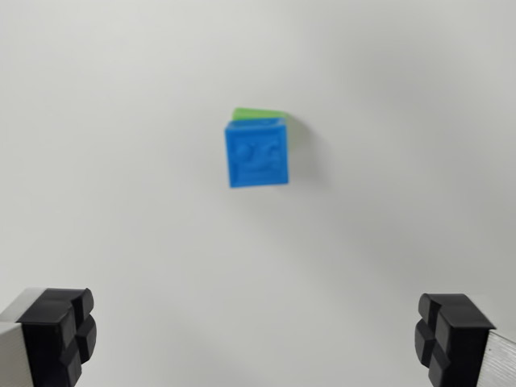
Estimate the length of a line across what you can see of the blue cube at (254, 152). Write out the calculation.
True span ~ 5.2 cm
Endpoints: (227, 154), (286, 150)
Apparent span = sqrt((286 - 227)**2 + (154 - 150)**2) = 59 px
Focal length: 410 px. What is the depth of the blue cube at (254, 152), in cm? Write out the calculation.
Depth = focal length * true span / apparent span = 410 * 5.2 / 59 = 36.1 cm
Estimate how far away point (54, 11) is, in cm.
42.2
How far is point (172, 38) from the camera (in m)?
0.43
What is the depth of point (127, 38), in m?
0.43
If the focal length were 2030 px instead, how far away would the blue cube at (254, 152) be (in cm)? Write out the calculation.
Depth = focal length * true span / apparent span = 2030 * 5.2 / 59 = 178.9 cm
